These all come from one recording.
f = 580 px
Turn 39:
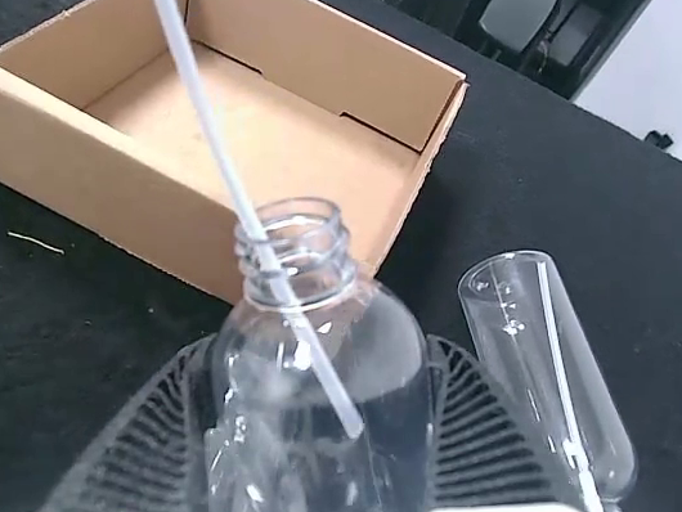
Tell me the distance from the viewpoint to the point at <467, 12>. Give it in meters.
0.654
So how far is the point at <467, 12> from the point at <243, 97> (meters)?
0.447
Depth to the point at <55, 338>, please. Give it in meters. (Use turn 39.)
0.194
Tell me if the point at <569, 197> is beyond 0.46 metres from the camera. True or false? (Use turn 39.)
False
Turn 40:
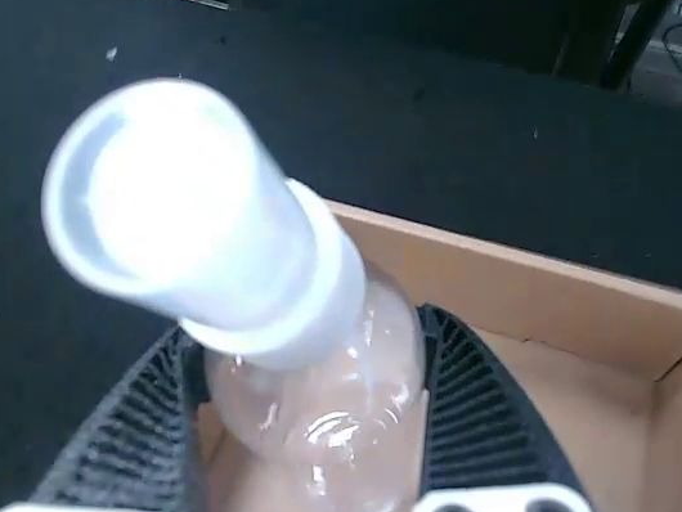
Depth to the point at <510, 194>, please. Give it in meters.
0.276
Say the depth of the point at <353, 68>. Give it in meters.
0.335
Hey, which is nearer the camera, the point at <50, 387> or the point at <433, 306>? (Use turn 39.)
point at <50, 387>
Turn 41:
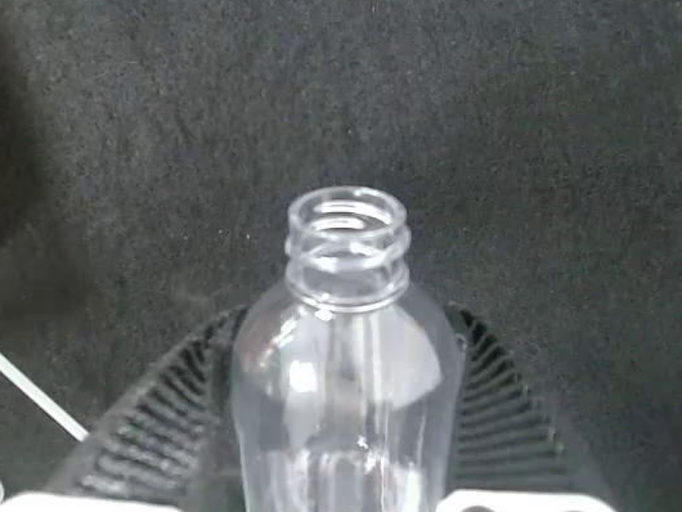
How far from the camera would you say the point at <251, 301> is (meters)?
0.182
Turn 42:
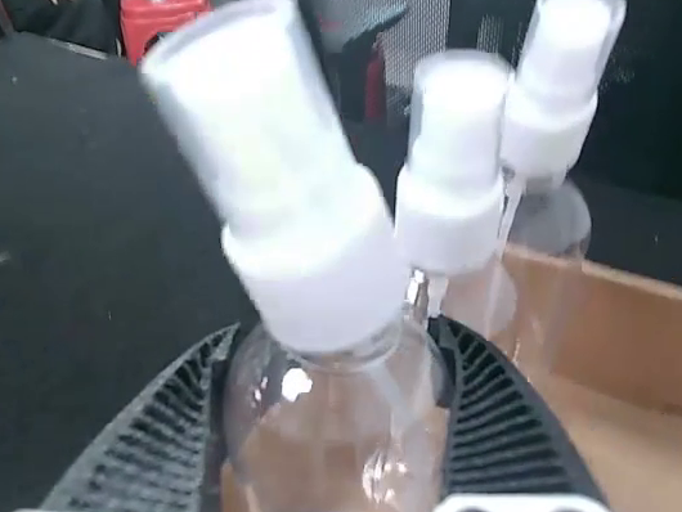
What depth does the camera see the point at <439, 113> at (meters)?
0.108
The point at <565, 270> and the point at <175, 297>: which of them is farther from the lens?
point at <175, 297>
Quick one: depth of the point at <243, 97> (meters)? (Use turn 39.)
0.299
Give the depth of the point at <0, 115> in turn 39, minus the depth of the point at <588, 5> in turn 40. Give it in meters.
-0.276
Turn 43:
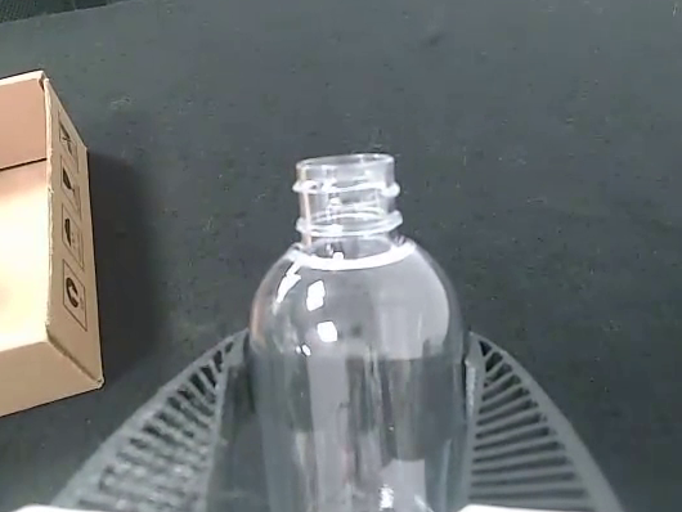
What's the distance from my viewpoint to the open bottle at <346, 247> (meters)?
0.108
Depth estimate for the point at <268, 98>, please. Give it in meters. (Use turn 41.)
0.179
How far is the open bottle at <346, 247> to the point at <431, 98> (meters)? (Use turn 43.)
0.229
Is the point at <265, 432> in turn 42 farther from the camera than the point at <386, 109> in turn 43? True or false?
False
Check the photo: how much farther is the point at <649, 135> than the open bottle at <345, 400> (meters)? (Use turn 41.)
0.068
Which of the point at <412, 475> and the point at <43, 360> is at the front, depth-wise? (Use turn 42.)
point at <412, 475>
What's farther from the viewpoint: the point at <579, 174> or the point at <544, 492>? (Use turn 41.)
point at <579, 174>
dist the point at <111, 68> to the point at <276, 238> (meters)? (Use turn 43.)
0.164
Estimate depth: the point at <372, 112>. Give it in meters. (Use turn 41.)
0.177
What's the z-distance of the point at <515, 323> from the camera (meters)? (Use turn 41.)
0.177
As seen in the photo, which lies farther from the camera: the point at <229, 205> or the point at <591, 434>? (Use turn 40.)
point at <591, 434>
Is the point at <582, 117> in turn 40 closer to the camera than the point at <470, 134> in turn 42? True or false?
False
